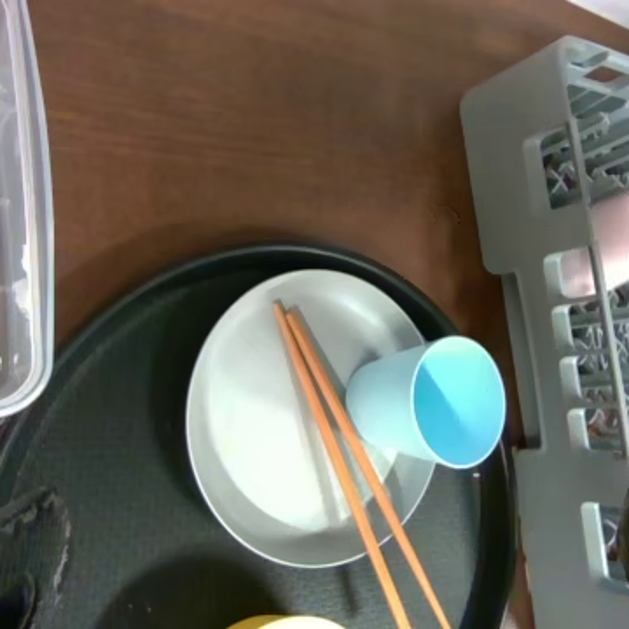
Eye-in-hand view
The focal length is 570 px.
Going by the picture, should the round black tray at x=163, y=573 be shifted left or right to make it more off-centre? left
If a hook dragged the round black tray at x=163, y=573 horizontally until it reached the nearer side edge of the picture, would it move right or left? left
